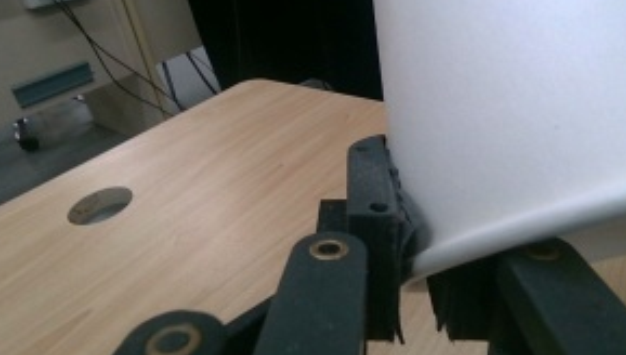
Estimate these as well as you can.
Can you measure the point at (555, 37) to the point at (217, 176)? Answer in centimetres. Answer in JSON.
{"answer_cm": 34.8}
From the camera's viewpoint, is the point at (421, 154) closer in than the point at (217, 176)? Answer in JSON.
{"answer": true}
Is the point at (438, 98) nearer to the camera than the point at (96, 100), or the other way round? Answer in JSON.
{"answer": "point at (438, 98)"}
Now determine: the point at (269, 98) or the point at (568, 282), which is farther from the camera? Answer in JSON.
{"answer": "point at (269, 98)"}
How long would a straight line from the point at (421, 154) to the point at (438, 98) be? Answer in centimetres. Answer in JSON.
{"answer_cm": 1.2}
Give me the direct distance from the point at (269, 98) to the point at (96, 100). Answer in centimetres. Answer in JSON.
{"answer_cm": 154.3}
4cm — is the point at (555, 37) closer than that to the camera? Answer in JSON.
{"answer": false}
